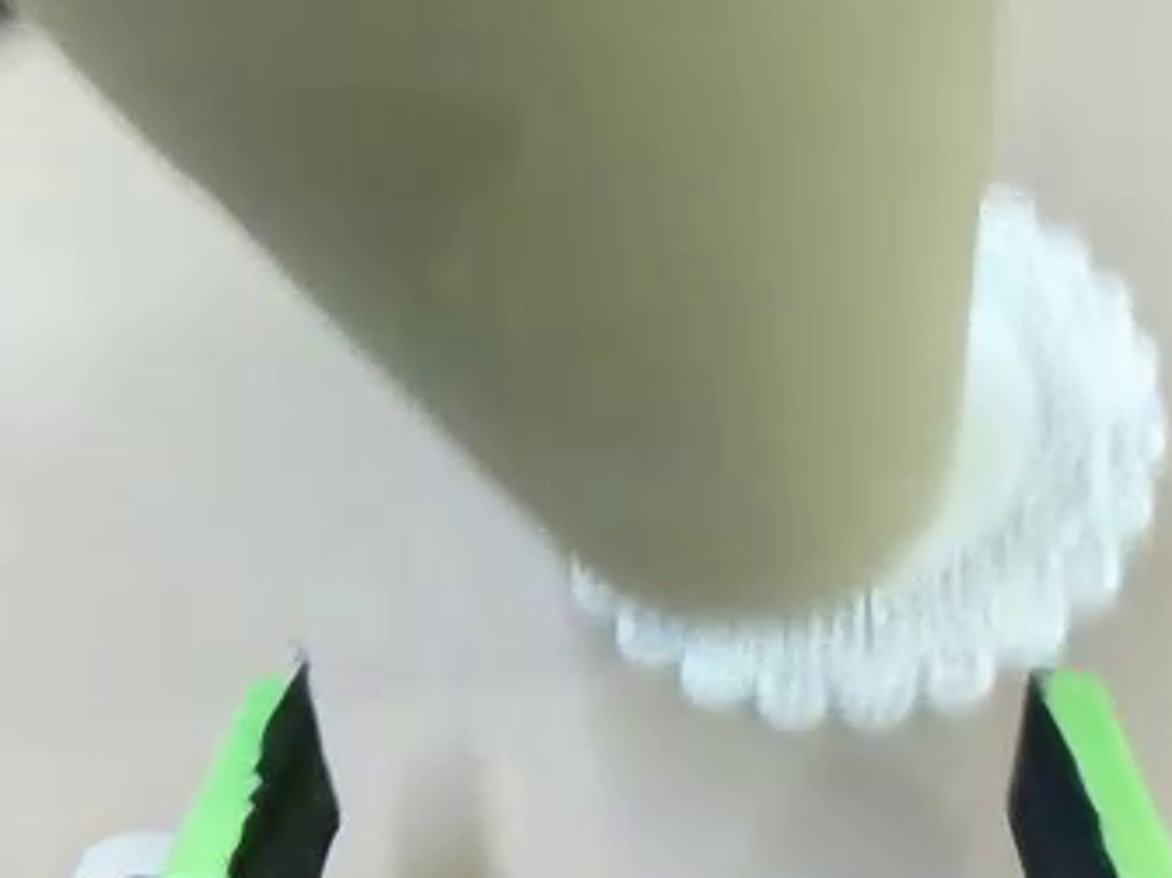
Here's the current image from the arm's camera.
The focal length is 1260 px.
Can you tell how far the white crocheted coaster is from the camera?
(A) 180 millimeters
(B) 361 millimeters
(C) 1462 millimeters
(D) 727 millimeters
(A) 180 millimeters
